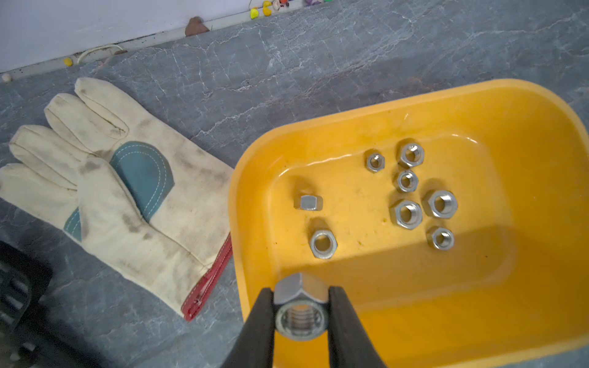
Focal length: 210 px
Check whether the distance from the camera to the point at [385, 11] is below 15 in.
yep
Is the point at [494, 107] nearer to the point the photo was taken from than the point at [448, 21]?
yep
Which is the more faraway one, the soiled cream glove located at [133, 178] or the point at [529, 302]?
soiled cream glove located at [133, 178]
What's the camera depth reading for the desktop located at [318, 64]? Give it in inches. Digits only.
8.8
